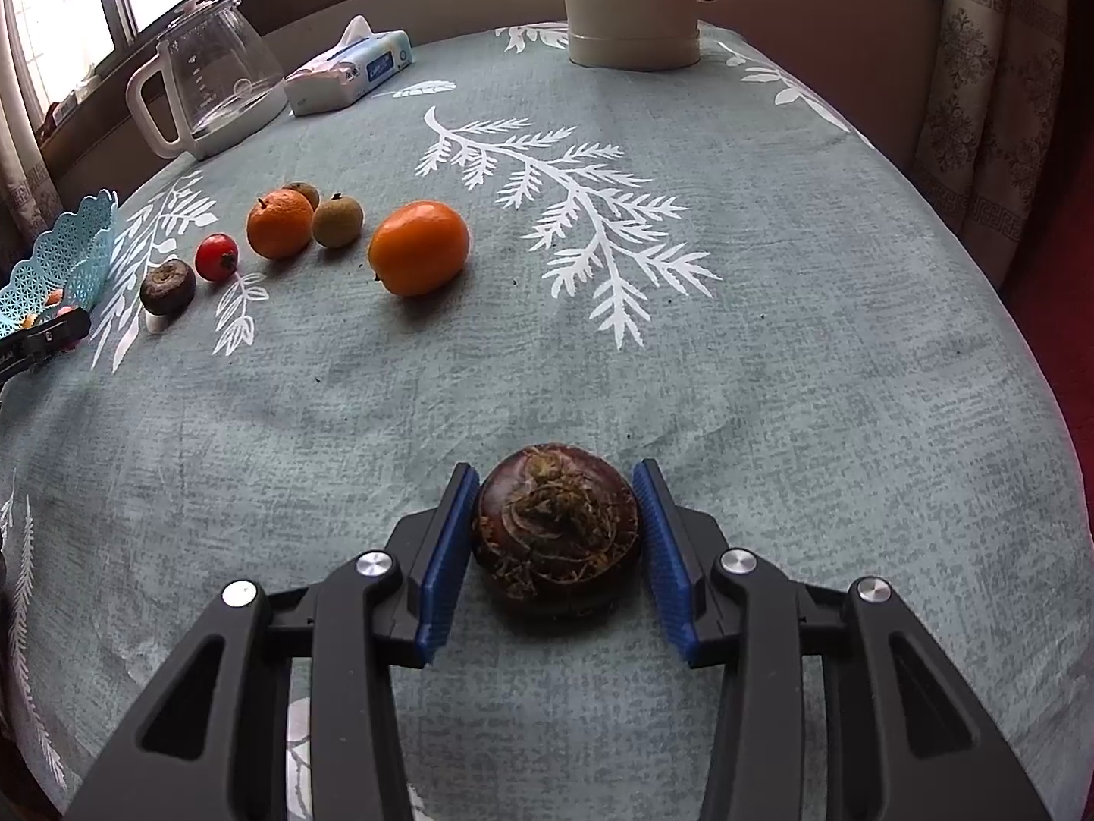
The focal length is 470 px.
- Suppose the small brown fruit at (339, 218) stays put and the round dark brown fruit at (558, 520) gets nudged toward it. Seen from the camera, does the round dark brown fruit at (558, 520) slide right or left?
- left
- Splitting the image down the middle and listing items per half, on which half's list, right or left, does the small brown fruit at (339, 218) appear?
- left
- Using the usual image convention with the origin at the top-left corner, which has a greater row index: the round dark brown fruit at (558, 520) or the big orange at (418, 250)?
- the round dark brown fruit
